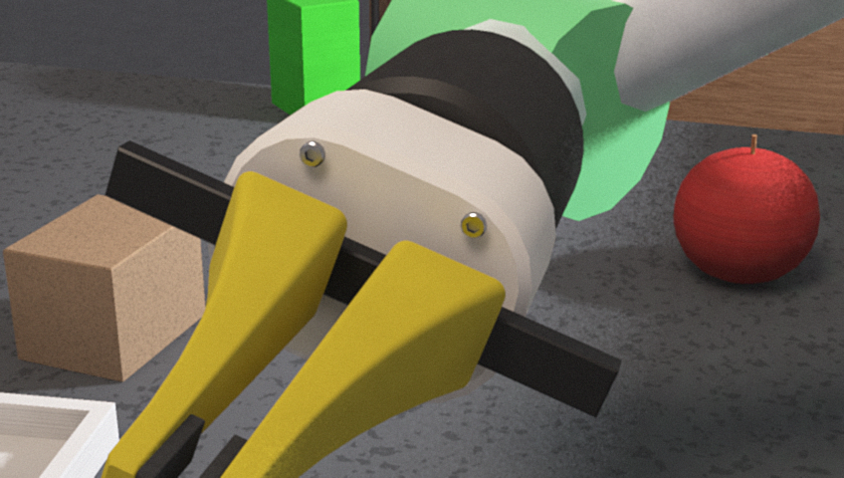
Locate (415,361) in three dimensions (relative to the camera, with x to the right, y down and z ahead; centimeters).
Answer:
(-0.1, 2.1, 21.9)

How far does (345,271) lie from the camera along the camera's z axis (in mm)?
245

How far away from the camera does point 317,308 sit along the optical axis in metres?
0.249

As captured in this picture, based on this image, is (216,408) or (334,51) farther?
(334,51)

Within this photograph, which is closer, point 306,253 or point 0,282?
point 306,253

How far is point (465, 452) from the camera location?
538 mm

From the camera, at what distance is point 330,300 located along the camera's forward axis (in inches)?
10.03

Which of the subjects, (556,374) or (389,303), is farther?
(556,374)

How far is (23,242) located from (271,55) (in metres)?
0.404

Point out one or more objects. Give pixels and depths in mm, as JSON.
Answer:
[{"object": "box", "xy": [103, 289], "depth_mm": 574}]

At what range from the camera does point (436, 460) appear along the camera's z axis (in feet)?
1.747

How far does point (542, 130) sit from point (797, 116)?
1627 mm

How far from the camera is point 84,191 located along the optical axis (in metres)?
0.814

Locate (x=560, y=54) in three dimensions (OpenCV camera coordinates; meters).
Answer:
(0.040, -0.053, 0.367)

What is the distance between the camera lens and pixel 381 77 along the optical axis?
28.2 cm

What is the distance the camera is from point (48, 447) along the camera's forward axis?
1.757ft

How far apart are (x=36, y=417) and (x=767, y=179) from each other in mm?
375

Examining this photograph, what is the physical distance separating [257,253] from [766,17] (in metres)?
0.222
